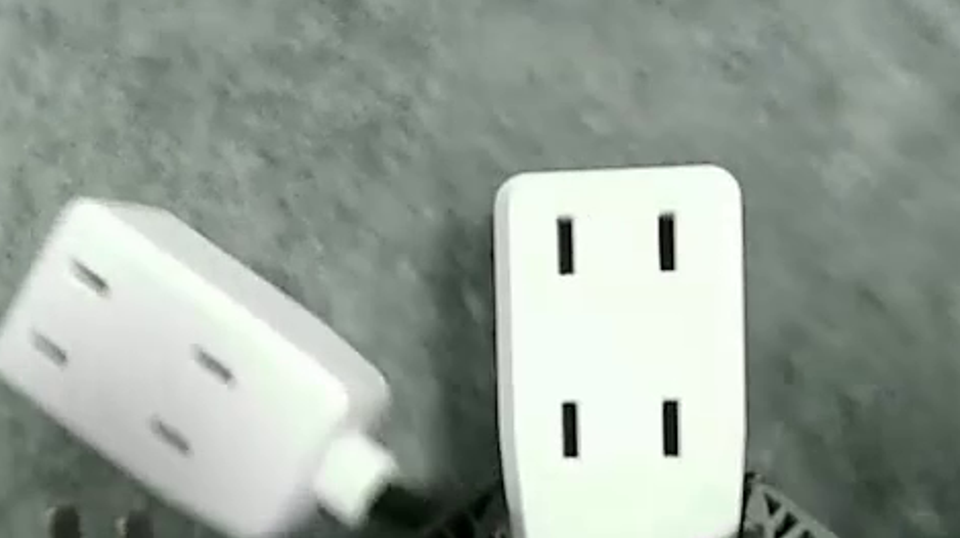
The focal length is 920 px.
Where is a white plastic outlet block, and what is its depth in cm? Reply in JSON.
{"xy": [621, 322], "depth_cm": 10.9}
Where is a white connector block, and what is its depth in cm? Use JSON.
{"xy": [144, 338], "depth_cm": 12.2}
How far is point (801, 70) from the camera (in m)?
0.121
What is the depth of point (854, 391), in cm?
12.3
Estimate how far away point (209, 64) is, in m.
0.138
